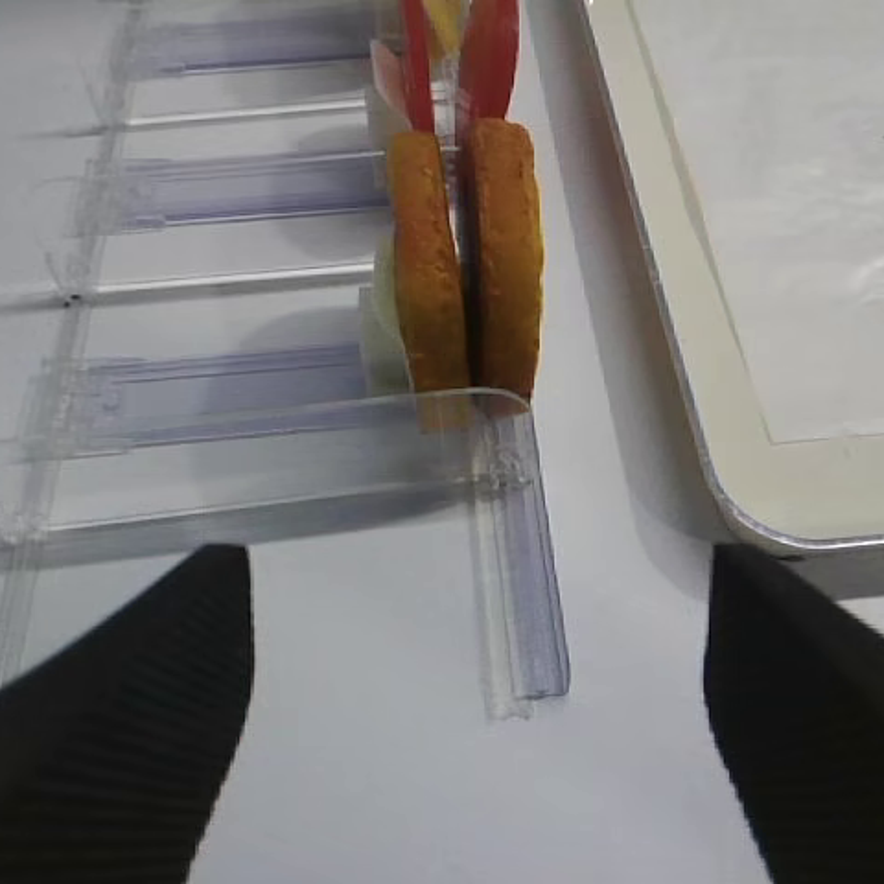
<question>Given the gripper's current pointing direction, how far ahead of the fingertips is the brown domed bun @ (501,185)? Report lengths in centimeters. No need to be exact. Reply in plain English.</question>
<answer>The gripper's remaining advance to be level with the brown domed bun @ (501,185) is 16 centimeters.</answer>
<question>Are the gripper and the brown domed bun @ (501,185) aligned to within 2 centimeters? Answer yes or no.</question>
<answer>no</answer>
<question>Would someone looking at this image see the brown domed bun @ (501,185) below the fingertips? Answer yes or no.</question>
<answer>No.</answer>
